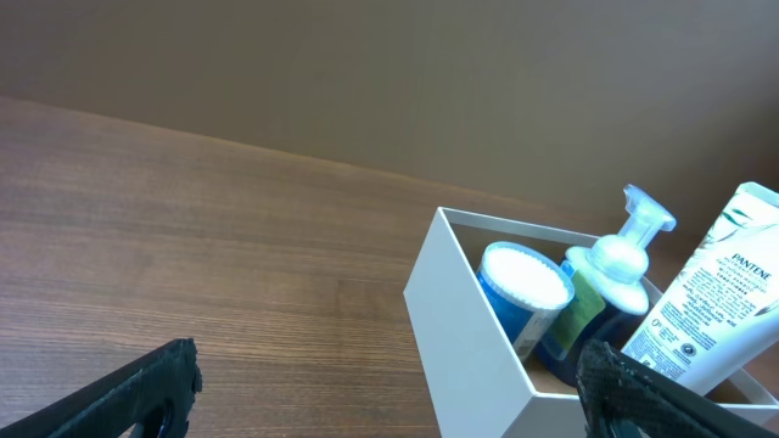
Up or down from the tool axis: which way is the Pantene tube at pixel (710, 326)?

down

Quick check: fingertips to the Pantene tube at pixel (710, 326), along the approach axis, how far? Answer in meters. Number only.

0.119

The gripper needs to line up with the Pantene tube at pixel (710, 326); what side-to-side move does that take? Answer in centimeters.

20.0 right

